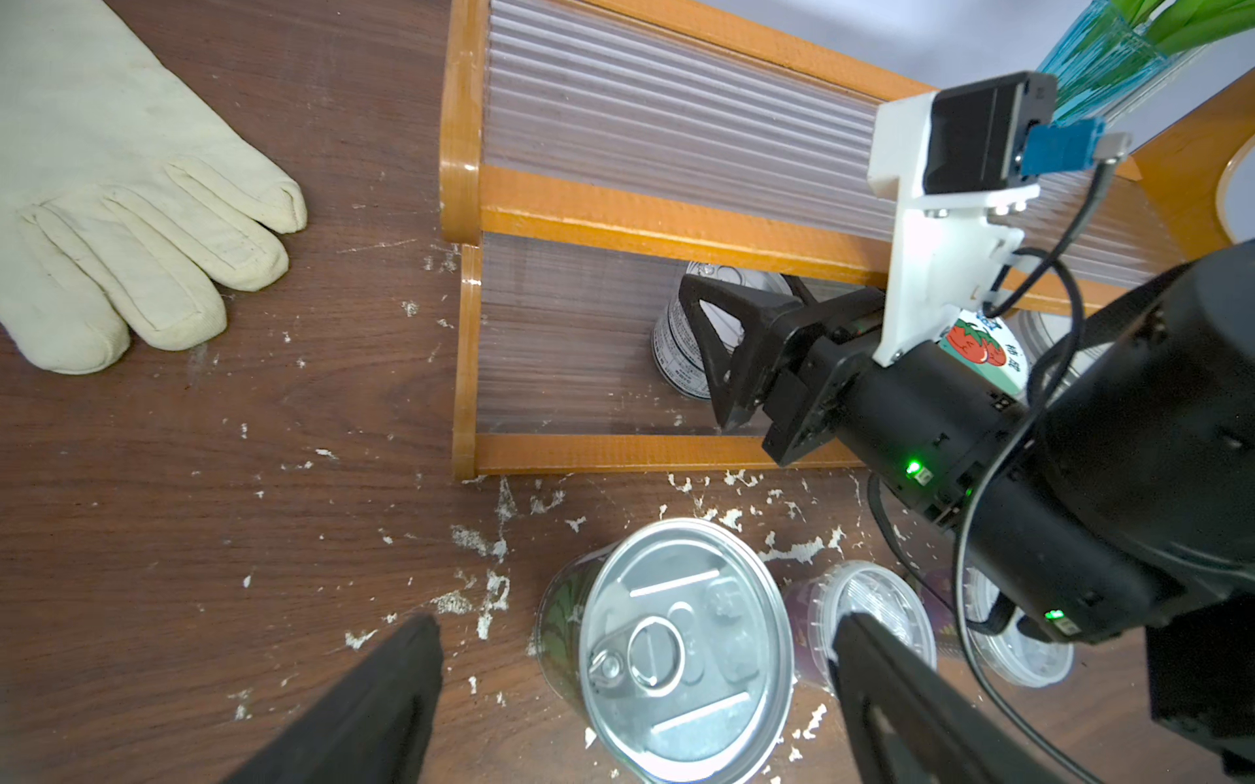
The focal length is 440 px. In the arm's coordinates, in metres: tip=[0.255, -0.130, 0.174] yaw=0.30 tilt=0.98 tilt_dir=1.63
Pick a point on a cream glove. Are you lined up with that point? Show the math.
Cream glove: pixel (137, 191)
Spot straight below the gripper: (584, 632)
Error right in the picture ≈ -0.234 m
Error up in the picture ≈ 0.198 m
Picture right, in the arm's axes = (cos(yaw), sin(yaw)) = (cos(0.30), sin(0.30)) = (0.955, 0.296)
Picture up, in the arm's axes = (-sin(yaw), cos(yaw)) = (-0.296, 0.955)
Move = error right · picture right + error up · picture up = -0.234 · (0.955, 0.296) + 0.198 · (-0.296, 0.955) = (-0.282, 0.120) m
Target = tip + move = (0.255, -0.130) + (-0.282, 0.120) = (-0.027, -0.010) m
Distance to move = √((-0.282)² + 0.120²) = 0.306 m
Lined up (within 0.02 m)? 0.306 ≥ 0.02, so no
